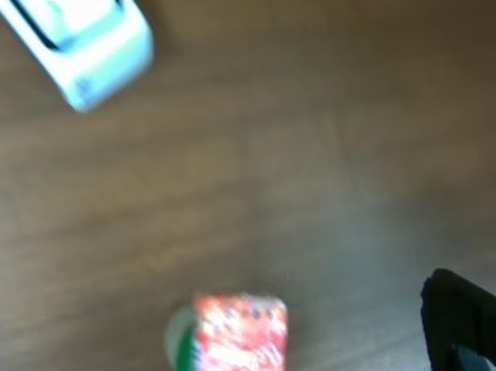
To point right at the red packet @ (239,320), the image-frame shift for the gripper is down.
Horizontally, the red packet @ (239,320) is offset from the gripper to the right.
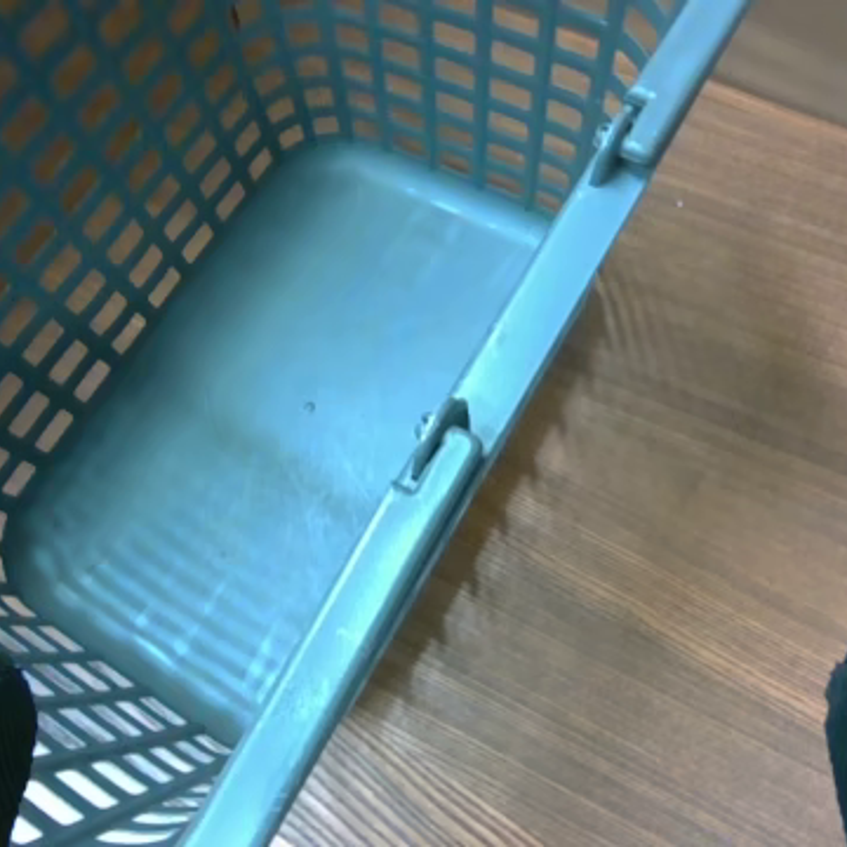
Horizontally, the basket @ (139,259) is offset from the gripper to the left.
